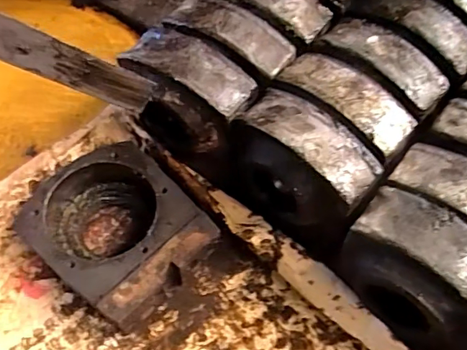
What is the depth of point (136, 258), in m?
0.53
